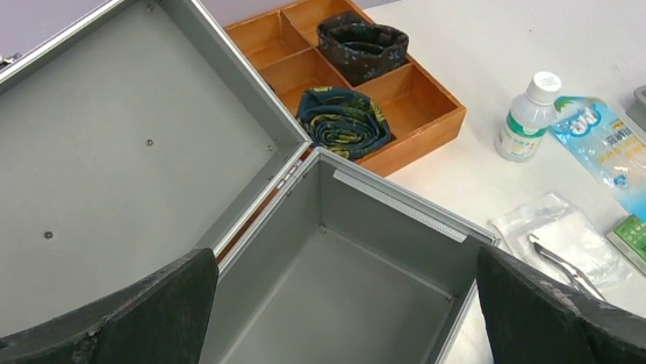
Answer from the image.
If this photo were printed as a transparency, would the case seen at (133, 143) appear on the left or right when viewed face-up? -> left
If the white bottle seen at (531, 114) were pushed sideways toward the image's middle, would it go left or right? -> left
